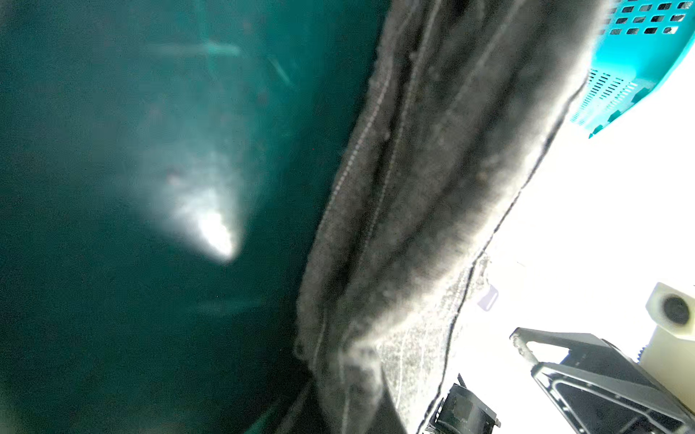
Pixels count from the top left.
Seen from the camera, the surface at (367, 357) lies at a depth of 0.061 m.
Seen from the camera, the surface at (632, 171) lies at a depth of 0.471 m.
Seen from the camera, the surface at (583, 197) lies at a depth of 0.505 m.
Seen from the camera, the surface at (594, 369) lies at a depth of 0.221 m.
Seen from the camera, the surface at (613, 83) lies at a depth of 0.307 m.
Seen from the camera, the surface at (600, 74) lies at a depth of 0.302 m.
